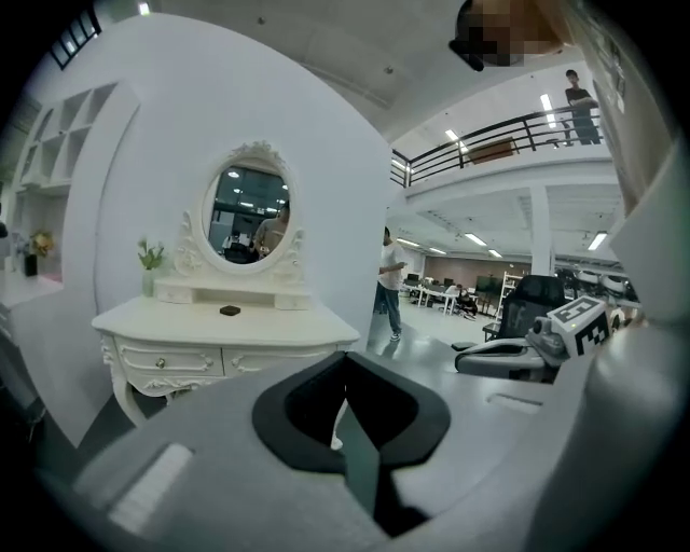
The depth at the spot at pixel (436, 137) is 3338 millimeters.
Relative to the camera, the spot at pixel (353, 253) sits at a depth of 1094 millimeters.
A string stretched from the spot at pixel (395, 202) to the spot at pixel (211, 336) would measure 3824 millimeters.
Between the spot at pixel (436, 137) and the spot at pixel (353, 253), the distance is 4907 millimeters.
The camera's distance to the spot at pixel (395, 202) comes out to 3401 millimeters.
